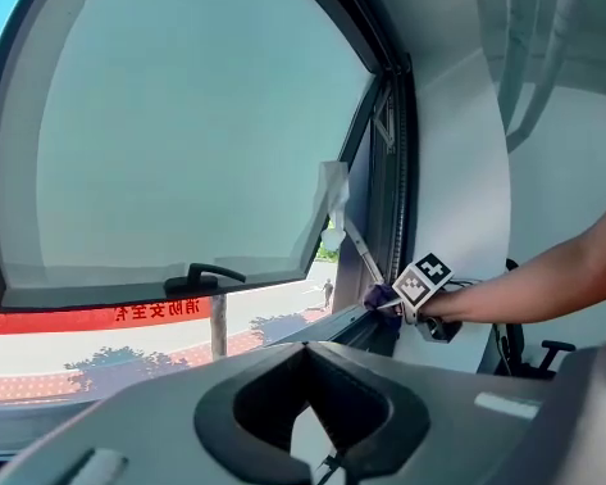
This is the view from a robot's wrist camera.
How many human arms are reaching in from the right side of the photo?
One arm
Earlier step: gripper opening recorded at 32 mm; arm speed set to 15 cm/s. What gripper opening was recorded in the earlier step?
32 mm
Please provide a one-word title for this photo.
Window
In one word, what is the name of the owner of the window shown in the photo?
Unknown
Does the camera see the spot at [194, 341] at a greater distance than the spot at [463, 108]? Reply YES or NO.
YES
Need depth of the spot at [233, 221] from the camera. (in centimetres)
approximately 44 cm
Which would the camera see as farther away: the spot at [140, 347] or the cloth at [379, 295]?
the spot at [140, 347]
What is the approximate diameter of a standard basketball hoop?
A standard basketball hoop has an inner diameter of about 46 centimetres (18 inches).
